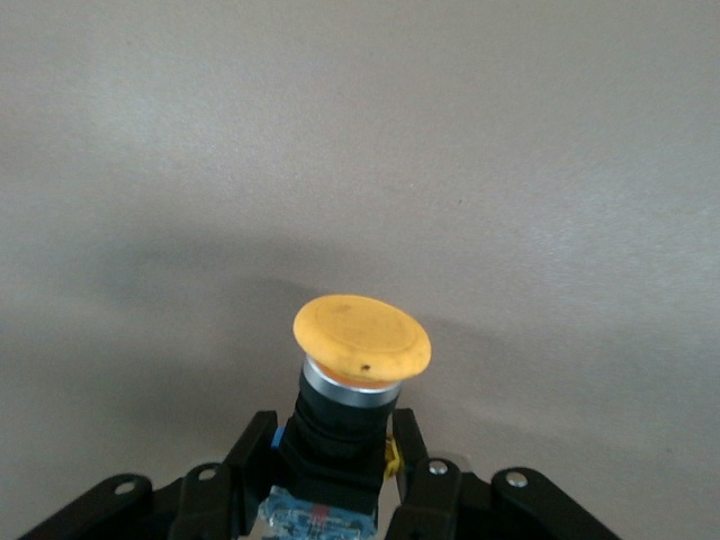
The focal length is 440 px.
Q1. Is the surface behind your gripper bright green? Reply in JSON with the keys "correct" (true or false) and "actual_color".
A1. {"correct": false, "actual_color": "grey"}

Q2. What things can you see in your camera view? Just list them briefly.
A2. A yellow mushroom-style push button, black gripper fingers, a blue patterned piece, a plain grey surface

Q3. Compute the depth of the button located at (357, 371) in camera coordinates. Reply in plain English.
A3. 11.3cm.

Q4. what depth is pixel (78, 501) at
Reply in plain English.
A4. Looks like 10.3cm.

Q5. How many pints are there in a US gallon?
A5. Eight pints

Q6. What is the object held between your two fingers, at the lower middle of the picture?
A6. A mushroom-head push button

